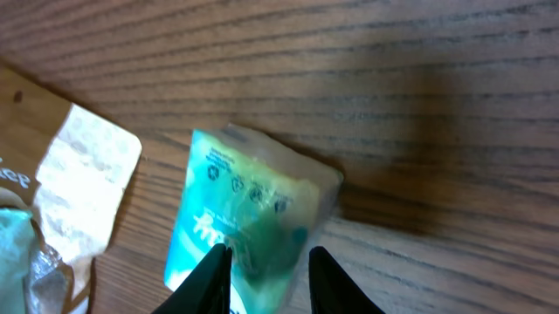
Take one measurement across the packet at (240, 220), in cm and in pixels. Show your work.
Real size: about 4.7 cm
Edges: (182, 198), (307, 245)
Apparent size = sqrt((307 - 182)^2 + (245 - 198)^2) = 134 px
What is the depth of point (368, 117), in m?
0.099
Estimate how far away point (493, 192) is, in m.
0.089
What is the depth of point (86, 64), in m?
0.147
